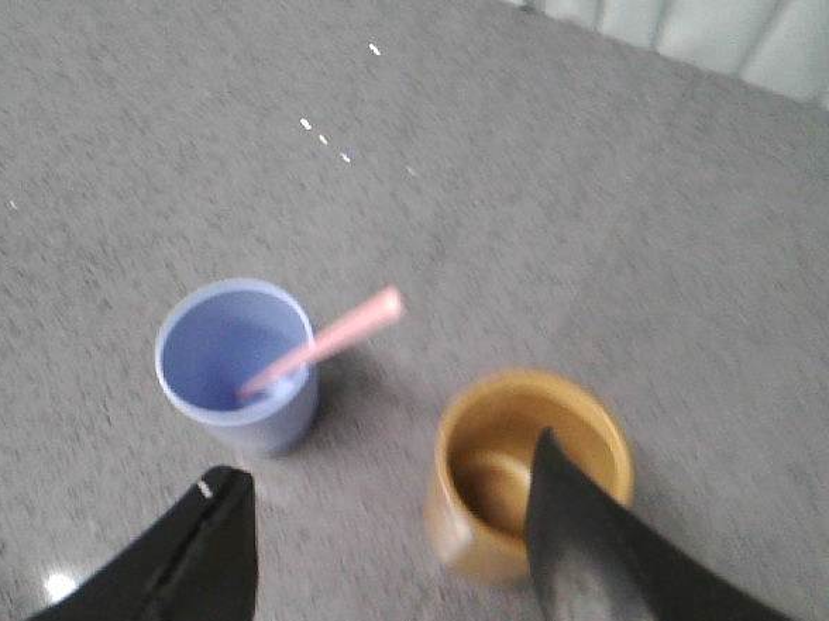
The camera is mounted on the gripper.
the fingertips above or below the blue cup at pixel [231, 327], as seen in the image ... below
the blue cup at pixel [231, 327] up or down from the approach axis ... down
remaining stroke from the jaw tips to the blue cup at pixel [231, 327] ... 26.2 cm
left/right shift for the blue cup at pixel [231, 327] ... left 8.4 cm
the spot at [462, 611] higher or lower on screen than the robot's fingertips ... lower
